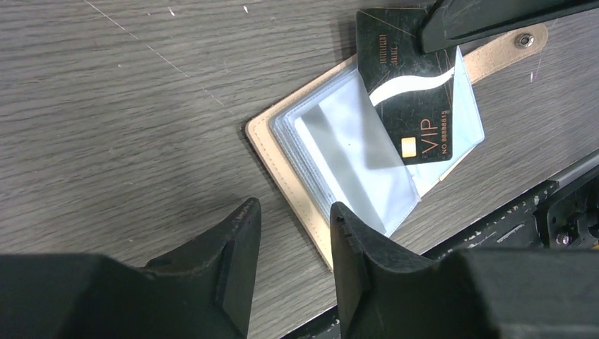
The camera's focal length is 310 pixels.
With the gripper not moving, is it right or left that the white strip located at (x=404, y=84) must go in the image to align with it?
Left.
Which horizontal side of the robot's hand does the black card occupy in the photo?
Right.
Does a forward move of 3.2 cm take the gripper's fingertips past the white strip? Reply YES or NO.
NO.
